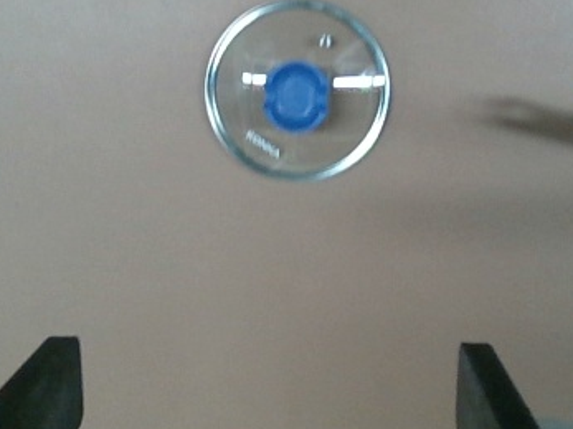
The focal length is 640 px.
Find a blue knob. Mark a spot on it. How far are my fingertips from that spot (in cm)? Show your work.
Where the fingertips would meet: at (270, 379), depth ~ 16.4 cm
Blue knob: at (296, 84), depth ~ 55.0 cm
Forward = object depth - fingertip depth = 55.0 - 16.4 = 38.6 cm
Right of the fingertips ~ -0.2 cm
Down from the fingertips ~ -10.7 cm
Straight-line distance = sqrt(forward**2 + right**2 + down**2) = sqrt(38.6**2 + (-0.2)**2 + (-10.7)**2) = 40.1 cm
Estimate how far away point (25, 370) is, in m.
0.131
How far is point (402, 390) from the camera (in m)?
0.653
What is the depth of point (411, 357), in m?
0.648
